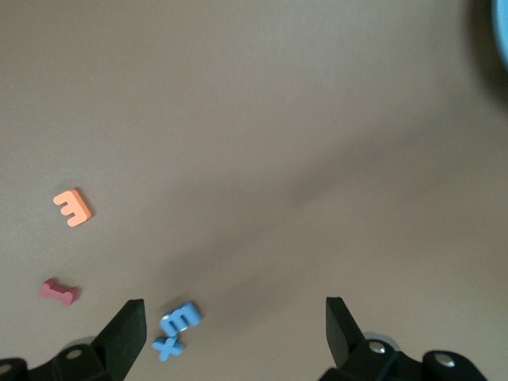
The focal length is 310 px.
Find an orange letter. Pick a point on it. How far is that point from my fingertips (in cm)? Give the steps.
Where the fingertips would meet: at (235, 303), depth ≈ 16.4 cm
Orange letter: at (76, 206), depth ≈ 27.8 cm
Ahead = object depth - fingertip depth = 27.8 - 16.4 = 11.4 cm
Right of the fingertips ≈ -15.2 cm
Down from the fingertips ≈ -4.6 cm
Straight-line distance = √(ahead² + right² + down²) = √(11.4² + (-15.2)² + (-4.6)²) = 19.5 cm
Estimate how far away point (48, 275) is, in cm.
30.2
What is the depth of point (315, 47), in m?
0.250
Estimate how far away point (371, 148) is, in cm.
26.8
